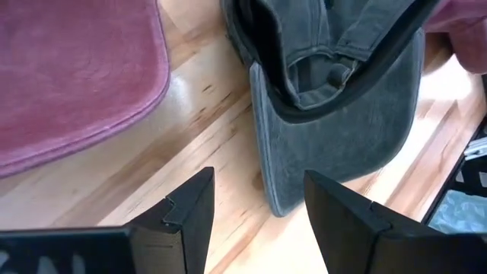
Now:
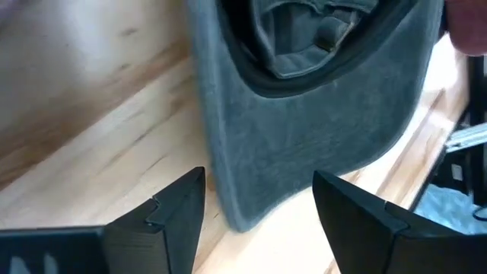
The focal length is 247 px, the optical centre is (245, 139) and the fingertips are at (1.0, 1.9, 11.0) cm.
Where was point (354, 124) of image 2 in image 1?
[362, 139]
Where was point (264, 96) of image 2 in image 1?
[292, 122]
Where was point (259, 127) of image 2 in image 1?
[289, 144]
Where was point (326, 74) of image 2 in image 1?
[338, 103]
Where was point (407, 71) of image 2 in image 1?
[402, 98]
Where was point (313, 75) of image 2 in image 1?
[327, 105]
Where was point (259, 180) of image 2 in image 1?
[290, 181]
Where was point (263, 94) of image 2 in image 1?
[291, 121]
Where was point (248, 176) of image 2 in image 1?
[283, 178]
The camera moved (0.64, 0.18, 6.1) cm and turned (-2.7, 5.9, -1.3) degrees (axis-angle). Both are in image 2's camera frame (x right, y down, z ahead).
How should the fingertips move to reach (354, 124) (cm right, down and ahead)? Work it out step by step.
Same point in image 1: (362, 139)
Lens distortion: small
Corrected for the turn = (362, 139) rotated by (2.7, -5.9, 1.3) degrees = (332, 130)
Shift in x = 332 - 354 = -22 px
Pixels from centre = 332 - 245 = 87 px
Depth = (focal length * move right - pixels from centre * move ahead) / shift = (247 * 0.64 - 87 * 6.1) / (-22) = (158.08 - 530.7) / (-22) = -372.62 / (-22) = 16.9 cm
Right of the camera = (x - centre x) * depth / focal length = (354 - 245) * 16.9 / 247 = 7.5 cm
Down from the camera = (y - centre y) * depth / focal length = (124 - 139) * 16.9 / 247 = -1.0 cm
From the fingertips = (right, down, depth) - fingertips = (7.5, -1.0, 16.9) - (1.0, 1.9, 11.0) = (6.5, -2.9, 5.9) cm
If I closed now, would that point be between the fingertips? no
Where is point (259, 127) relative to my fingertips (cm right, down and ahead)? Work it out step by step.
Same point in image 1: (289, 144)
Lens distortion: small
Corrected for the turn = (289, 144) rotated by (2.7, -5.9, 1.3) degrees = (263, 133)
Shift in y = 133 - 127 = 6 px, too small to triangulate
Depth by eye ≈ 13.1 cm
Right of the camera = (x - centre x) * depth / focal length = (259 - 245) * 13.1 / 247 = 0.7 cm
Down from the camera = (y - centre y) * depth / focal length = (127 - 139) * 13.1 / 247 = -0.6 cm
From the fingertips = (right, down, depth) - fingertips = (0.7, -0.6, 13.1) - (1.0, 1.9, 11.0) = (-0.3, -2.5, 2.1) cm
If I closed now, would that point be between the fingertips? no
